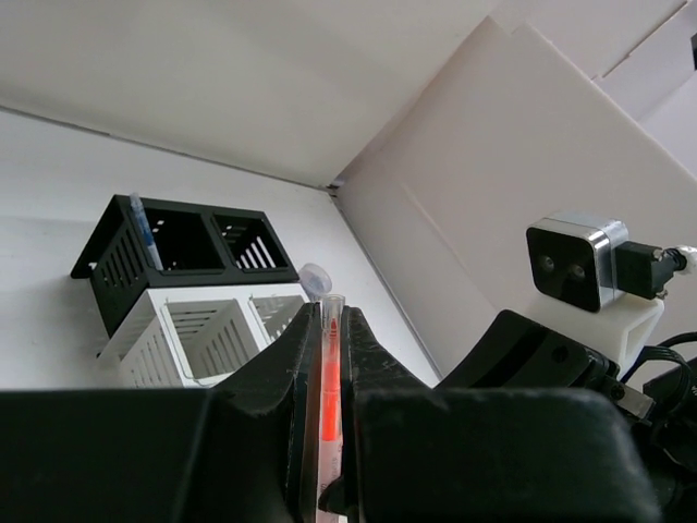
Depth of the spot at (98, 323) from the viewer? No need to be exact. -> 446 mm
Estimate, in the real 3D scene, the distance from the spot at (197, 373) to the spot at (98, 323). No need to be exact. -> 116 mm
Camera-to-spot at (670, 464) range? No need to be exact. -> 206 mm
